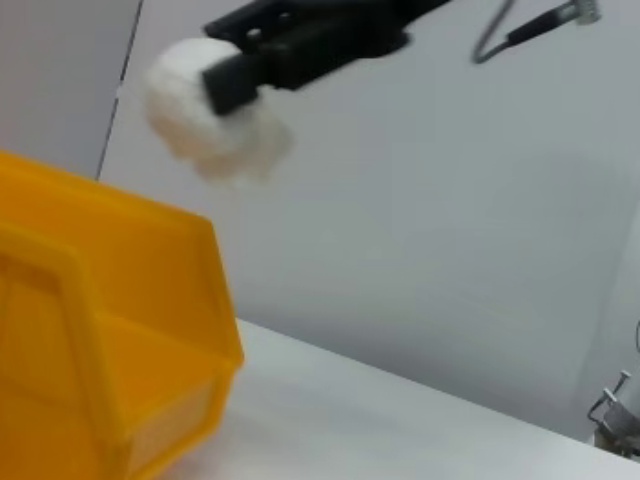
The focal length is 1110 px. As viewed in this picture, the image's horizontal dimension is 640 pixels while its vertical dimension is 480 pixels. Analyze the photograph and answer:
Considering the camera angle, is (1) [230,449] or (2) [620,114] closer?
(1) [230,449]

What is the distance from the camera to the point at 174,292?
0.54 metres

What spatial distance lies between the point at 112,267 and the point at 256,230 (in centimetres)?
33.8

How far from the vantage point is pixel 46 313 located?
0.41 metres

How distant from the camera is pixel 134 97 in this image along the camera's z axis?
2.886 feet

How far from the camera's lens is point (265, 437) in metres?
0.62

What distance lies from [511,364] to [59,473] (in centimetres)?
49.0

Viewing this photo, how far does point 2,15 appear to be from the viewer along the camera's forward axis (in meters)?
0.69

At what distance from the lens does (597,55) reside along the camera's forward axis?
0.80 metres

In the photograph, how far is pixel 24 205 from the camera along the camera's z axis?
54.8 centimetres

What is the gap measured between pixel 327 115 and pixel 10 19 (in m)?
0.26

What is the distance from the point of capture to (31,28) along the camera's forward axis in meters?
0.73

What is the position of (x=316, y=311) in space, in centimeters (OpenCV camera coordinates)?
(-0.3, 5.6, 87.4)

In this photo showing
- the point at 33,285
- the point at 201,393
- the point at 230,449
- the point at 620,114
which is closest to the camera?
the point at 33,285

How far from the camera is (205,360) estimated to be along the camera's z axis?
20.91 inches

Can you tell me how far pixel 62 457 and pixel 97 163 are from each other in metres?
0.49

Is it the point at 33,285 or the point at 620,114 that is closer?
the point at 33,285

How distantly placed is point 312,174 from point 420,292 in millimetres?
123

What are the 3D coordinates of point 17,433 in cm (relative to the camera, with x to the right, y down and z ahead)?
(-11.6, 7.4, 42.6)

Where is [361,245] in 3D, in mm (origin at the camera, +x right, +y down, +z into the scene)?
(32, 4, 858)

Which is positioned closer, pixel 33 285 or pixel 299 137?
pixel 33 285

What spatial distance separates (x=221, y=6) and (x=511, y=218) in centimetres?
27.4

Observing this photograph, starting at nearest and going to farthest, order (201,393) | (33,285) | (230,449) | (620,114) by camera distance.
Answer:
(33,285) < (201,393) < (230,449) < (620,114)
